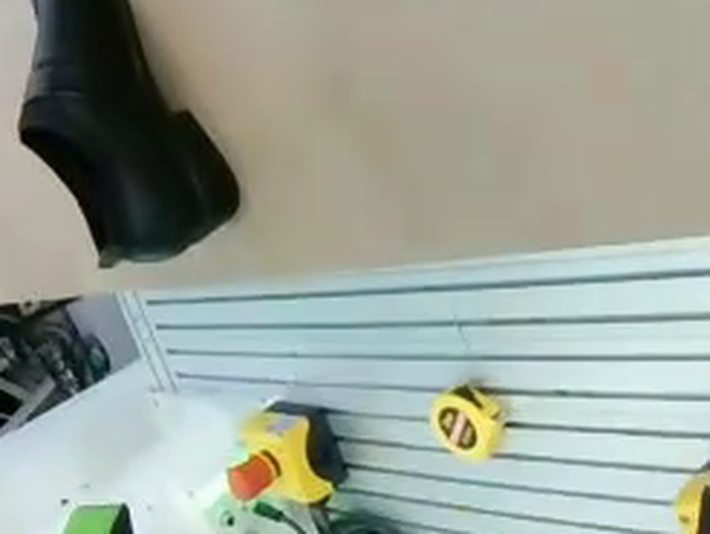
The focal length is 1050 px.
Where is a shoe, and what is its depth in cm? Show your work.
Pixel: (142, 168)
Opposite edges: (20, 127), (141, 55)
Size in pixels = √((141 − 20)² + (127 − 55)²) = 141 px
Real size ≈ 9.4 cm
Depth = focal length × real size / size in pixels = 1050 × 9.4 / 141 = 70.0 cm
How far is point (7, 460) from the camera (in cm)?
209.6
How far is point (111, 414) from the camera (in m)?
2.226
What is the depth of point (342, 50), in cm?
57.6
